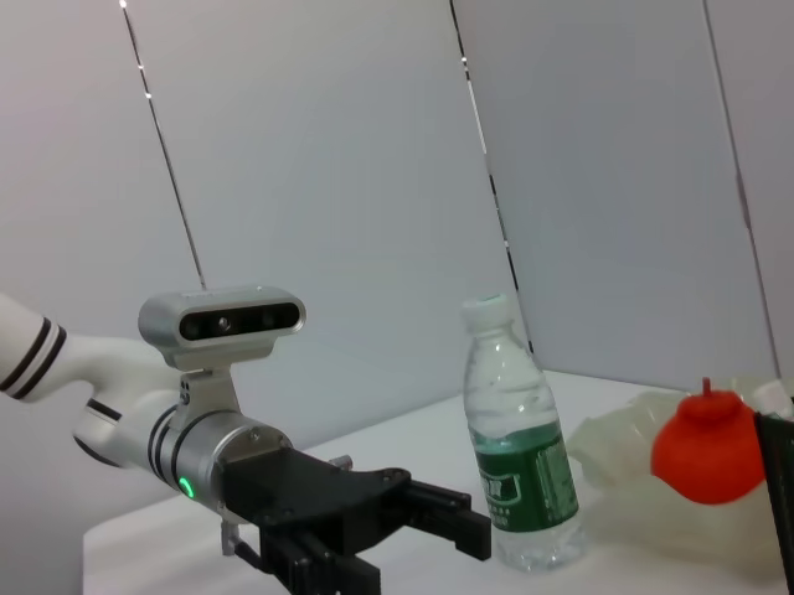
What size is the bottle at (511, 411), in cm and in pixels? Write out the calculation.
Actual span ≈ 18.0 cm
Endpoints: (487, 299), (545, 568)
Span in the image = sqrt((545 - 487)^2 + (568 - 299)^2) = 275 px
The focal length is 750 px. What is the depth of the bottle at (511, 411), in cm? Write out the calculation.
Distance from the camera = focal length * actual span / span in the image = 750 * 18.0 / 275 = 49.1 cm
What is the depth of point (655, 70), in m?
0.70
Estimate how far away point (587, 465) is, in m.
0.52
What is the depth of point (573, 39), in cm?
79.5
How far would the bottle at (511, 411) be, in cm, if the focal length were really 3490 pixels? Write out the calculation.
Distance from the camera = focal length * actual span / span in the image = 3490 * 18.0 / 275 = 228.4 cm
